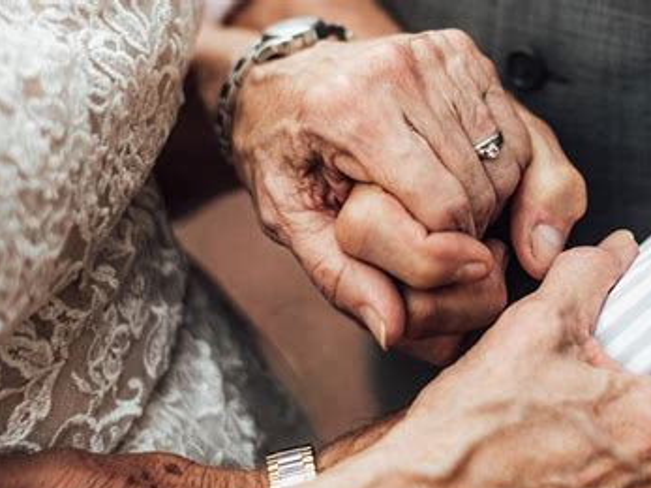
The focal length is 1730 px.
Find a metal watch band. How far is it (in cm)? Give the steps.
Location: (265, 55)
Endpoints: (216, 136), (314, 17)
Apparent span = √((314 - 216)² + (136 - 17)²) = 154 px
Actual span ≈ 5.8 cm
Distance = focal length × actual span / apparent span = 1730 × 5.8 / 154 = 65.2 cm
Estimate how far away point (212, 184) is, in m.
0.790
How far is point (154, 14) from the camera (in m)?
0.576
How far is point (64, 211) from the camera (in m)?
0.532
